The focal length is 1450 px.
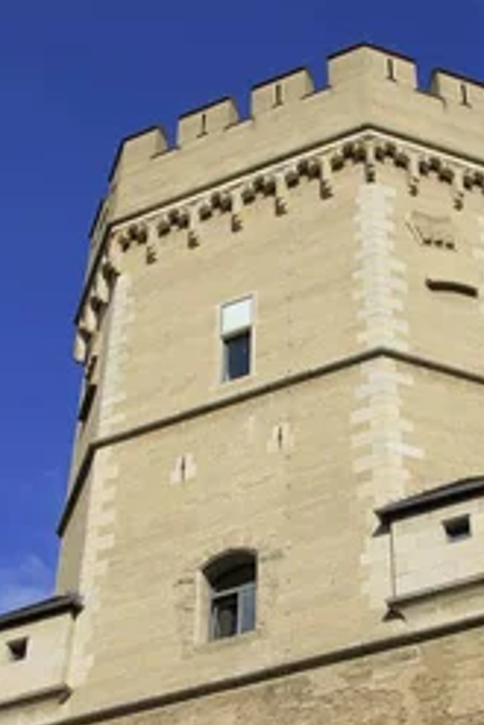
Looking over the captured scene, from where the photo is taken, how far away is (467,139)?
823 inches

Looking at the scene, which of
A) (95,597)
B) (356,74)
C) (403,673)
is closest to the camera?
(403,673)

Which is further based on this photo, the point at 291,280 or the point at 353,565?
the point at 291,280

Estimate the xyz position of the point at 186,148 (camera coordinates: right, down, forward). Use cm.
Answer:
(-82, -313, 2174)

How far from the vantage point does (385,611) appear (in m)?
14.3

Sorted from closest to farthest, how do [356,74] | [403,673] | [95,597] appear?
[403,673]
[95,597]
[356,74]

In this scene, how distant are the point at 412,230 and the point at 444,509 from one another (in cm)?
532

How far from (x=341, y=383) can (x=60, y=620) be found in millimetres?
4278

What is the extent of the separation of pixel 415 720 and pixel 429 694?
0.99 ft

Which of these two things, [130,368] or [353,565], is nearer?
[353,565]

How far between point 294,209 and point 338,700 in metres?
7.92

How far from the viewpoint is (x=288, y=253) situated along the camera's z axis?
19156 mm

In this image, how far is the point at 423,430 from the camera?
16484mm

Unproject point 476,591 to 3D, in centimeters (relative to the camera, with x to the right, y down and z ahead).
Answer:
(228, 222, 1392)

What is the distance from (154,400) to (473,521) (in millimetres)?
5308

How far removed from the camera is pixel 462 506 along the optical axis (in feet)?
48.4

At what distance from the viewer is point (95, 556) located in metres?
17.0

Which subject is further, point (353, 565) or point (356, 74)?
point (356, 74)

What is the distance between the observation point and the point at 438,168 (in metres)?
20.2

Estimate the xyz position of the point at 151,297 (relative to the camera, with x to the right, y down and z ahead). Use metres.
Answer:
(-1.24, -0.87, 19.95)

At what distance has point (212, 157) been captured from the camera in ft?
69.5

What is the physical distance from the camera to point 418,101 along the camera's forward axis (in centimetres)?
2093

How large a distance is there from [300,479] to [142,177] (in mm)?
7176
